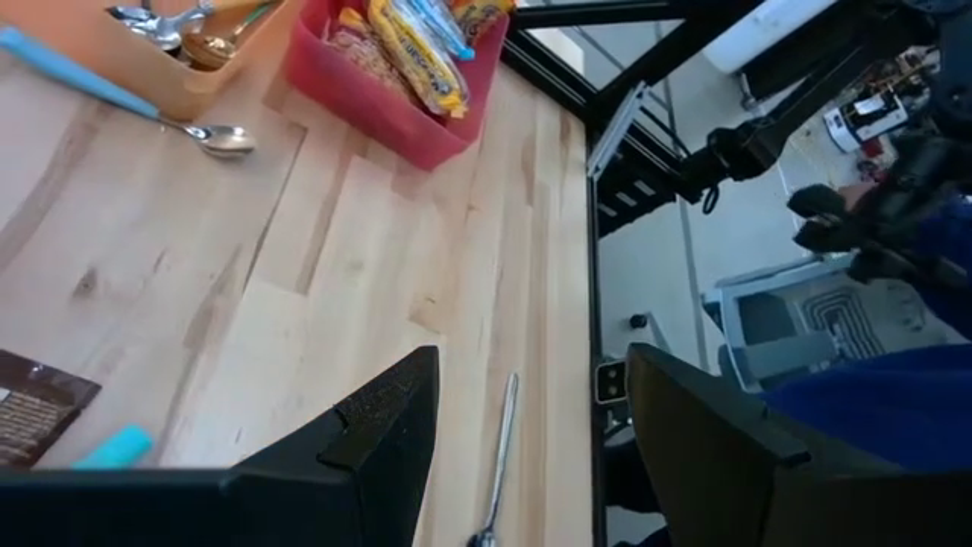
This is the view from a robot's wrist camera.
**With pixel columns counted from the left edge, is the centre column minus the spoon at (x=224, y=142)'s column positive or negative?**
positive

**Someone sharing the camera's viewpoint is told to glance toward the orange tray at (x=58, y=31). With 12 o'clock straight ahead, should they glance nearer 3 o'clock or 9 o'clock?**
9 o'clock

